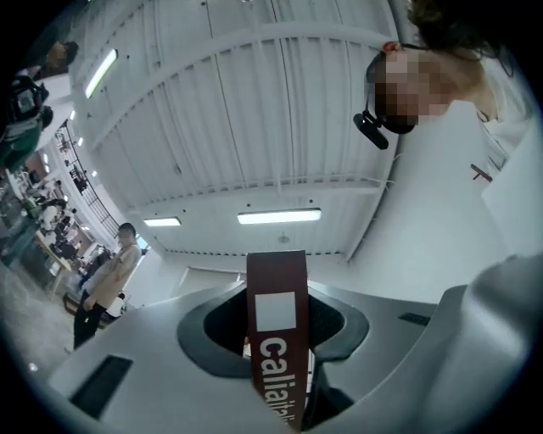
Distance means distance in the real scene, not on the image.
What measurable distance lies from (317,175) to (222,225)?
1979 mm

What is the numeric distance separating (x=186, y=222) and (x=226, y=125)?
2205mm

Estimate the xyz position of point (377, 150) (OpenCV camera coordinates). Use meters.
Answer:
(1.457, -0.921, 1.312)

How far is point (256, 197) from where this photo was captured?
182.6cm

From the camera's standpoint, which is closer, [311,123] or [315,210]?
[311,123]

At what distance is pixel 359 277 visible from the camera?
7.712ft

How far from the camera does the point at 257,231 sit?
8.469ft

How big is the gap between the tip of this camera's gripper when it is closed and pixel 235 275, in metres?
3.461

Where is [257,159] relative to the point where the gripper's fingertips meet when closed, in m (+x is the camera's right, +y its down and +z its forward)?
(-0.179, -0.835, 1.505)

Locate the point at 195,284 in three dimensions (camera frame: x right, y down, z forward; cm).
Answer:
(-203.2, 180.5, 297.4)

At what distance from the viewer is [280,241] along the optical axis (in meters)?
2.114

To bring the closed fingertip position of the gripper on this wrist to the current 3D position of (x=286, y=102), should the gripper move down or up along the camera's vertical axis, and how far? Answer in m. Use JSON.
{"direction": "up", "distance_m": 1.334}

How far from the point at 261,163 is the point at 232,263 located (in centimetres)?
262.7

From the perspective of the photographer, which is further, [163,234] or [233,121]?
[163,234]

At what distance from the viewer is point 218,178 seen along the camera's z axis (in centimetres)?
182.6

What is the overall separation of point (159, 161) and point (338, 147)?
2.715m

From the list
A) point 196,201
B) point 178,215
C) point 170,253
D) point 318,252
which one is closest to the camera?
point 196,201

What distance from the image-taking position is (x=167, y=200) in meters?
2.153

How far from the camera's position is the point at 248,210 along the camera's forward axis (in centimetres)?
221.3

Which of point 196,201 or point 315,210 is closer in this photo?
point 315,210

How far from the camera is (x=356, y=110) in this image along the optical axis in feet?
3.485

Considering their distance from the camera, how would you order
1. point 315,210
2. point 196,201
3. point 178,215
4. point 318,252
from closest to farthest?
1. point 315,210
2. point 196,201
3. point 178,215
4. point 318,252

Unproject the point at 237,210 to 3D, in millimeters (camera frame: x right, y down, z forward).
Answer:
(-574, -135, 2230)

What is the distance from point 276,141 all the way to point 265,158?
0.264 metres

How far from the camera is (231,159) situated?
1.626 m

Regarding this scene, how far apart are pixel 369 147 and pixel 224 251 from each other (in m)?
3.626

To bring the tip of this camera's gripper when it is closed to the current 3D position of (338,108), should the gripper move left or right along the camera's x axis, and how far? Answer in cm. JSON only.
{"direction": "right", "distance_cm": 76.8}
